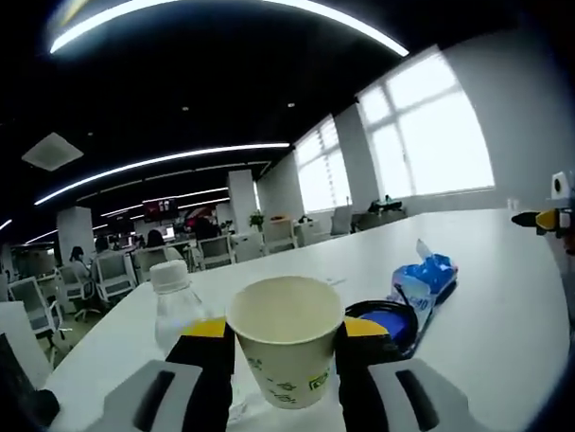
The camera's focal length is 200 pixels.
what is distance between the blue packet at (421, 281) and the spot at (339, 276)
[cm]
31.4

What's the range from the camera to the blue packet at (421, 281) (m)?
0.329

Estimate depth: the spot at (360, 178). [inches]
130.9

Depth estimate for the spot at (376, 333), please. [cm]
7.7

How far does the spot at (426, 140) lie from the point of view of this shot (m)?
2.001

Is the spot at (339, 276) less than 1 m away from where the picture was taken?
Yes.

